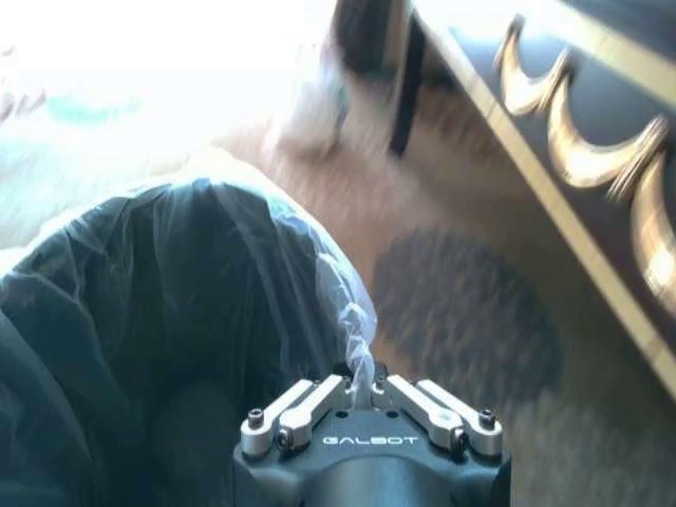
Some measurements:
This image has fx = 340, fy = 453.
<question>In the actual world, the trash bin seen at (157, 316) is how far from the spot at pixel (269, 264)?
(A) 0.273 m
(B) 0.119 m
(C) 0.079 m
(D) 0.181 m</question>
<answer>C</answer>
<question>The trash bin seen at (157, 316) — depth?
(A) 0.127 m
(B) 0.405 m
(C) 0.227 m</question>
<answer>C</answer>
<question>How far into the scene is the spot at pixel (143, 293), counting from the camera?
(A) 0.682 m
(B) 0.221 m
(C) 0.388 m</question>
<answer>B</answer>
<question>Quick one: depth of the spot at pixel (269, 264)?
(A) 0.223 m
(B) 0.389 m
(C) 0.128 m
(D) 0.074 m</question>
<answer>A</answer>
